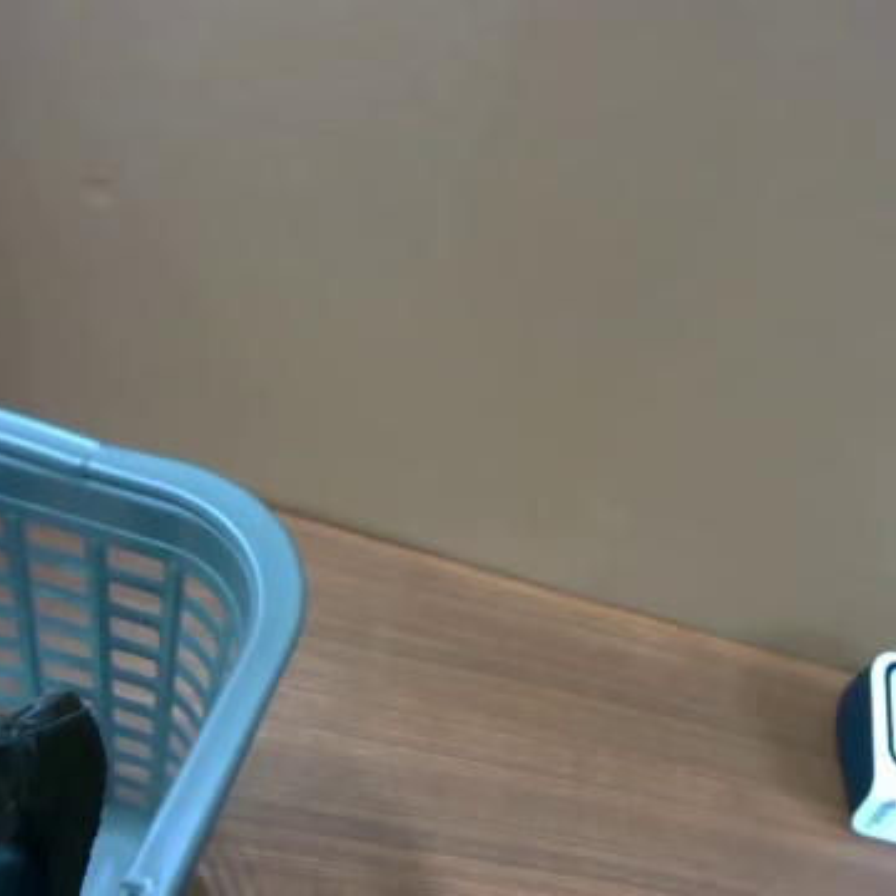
- right of the claw: the plastic basket at [6, 561]?
- No.
- What distance is the plastic basket at [6, 561] from the camera at? Measure in cm.
- 34.5 centimetres.
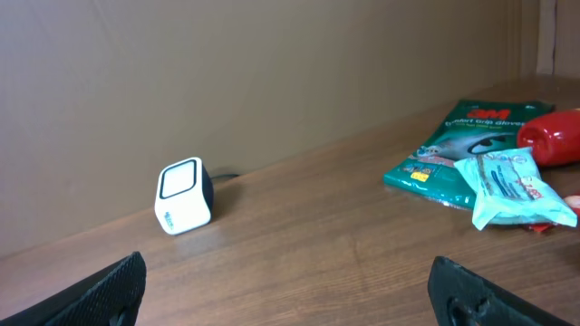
- right of the claw: the red bottle at [550, 132]?
- Yes.
- What distance is the red bottle at [550, 132] from the camera at? Measure in cm.
- 33.0 centimetres.
